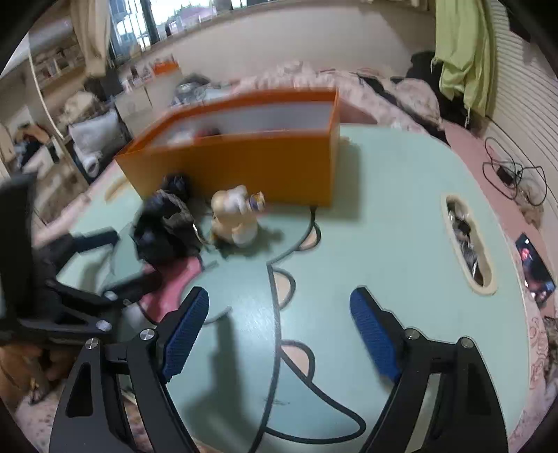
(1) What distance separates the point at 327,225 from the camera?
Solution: About 0.155 m.
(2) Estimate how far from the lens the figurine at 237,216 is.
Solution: It's about 0.134 m away.
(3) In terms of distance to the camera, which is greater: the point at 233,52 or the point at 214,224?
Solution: The point at 233,52 is further.
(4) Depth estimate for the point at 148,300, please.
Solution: Estimated at 0.137 m.
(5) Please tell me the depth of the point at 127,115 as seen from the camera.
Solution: That's 1.093 m.
